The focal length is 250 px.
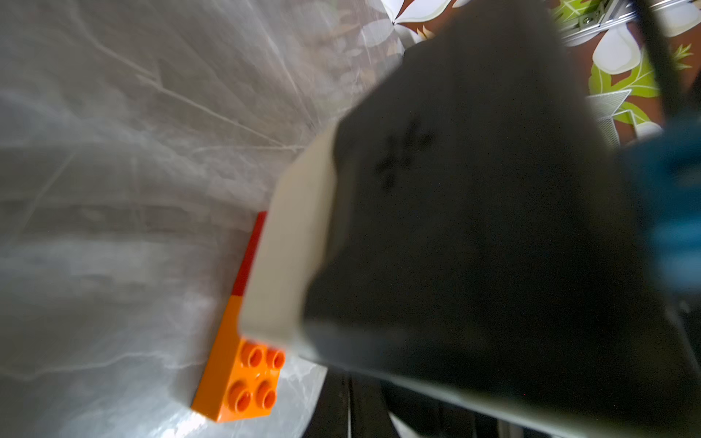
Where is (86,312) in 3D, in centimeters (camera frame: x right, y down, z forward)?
(-9.1, 3.1, 8.5)

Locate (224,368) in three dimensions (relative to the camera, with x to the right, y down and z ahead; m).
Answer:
(-0.057, 0.065, 0.113)

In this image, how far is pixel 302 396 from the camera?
17.3 cm

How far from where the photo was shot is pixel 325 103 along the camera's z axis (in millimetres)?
233

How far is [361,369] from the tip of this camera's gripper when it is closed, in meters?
0.080

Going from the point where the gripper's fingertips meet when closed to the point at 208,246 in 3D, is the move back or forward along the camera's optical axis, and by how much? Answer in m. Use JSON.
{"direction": "forward", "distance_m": 0.029}

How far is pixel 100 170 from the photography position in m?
0.092

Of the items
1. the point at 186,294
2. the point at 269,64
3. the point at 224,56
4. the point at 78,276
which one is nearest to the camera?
the point at 78,276

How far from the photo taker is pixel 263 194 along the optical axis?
0.158 meters

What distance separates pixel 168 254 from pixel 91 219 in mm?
28

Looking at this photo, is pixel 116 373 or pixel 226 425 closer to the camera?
pixel 116 373

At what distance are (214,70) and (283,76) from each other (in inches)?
2.39

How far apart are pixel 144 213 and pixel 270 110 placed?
0.101 meters

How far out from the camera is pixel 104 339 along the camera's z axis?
0.088 meters

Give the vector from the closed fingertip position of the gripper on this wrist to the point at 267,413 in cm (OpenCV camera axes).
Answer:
(-4.1, 4.2, 2.9)

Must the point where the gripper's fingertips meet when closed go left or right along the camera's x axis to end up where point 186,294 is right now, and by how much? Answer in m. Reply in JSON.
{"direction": "left", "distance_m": 0.075}

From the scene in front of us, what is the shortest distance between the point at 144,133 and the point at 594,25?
0.695 m

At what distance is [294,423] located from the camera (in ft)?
0.539

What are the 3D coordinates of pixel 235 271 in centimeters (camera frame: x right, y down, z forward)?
(-6.2, 2.8, 13.6)

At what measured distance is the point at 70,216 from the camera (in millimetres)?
84

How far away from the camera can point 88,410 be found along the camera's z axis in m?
0.083

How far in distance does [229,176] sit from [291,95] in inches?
3.48

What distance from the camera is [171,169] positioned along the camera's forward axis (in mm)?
113

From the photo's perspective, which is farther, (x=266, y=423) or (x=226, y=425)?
(x=266, y=423)

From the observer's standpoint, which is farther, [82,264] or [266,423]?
[266,423]

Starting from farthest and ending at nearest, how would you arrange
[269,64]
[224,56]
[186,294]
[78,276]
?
[269,64], [224,56], [186,294], [78,276]

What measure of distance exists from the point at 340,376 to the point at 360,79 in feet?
1.038
